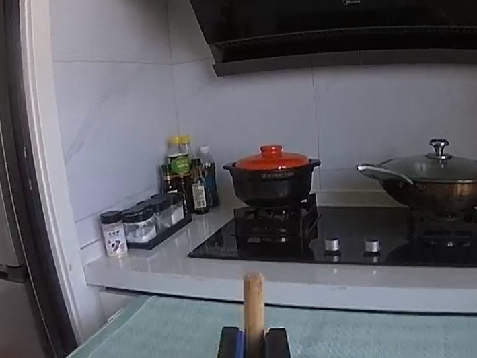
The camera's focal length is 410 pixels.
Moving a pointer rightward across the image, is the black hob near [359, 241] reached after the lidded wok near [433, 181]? No
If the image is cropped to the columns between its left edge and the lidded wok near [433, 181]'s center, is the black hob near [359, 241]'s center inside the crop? Yes
